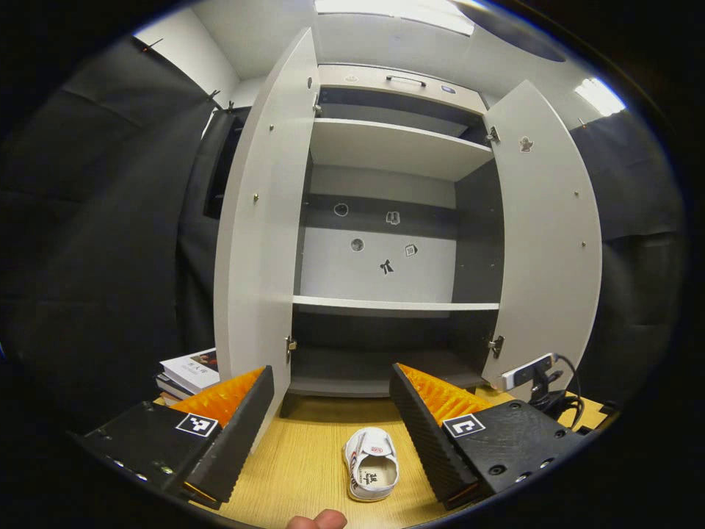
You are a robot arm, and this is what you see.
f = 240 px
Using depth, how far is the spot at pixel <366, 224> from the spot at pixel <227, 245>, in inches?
Roughly 21.5 inches
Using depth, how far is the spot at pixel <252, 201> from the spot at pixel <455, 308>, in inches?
Roughly 16.0 inches
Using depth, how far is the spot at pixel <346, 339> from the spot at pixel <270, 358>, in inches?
Roughly 15.8 inches
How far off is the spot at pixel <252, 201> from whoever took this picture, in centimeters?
Roughly 19.7 centimeters
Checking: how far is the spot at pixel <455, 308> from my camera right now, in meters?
Roughly 0.423 meters
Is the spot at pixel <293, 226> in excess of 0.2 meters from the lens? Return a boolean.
True
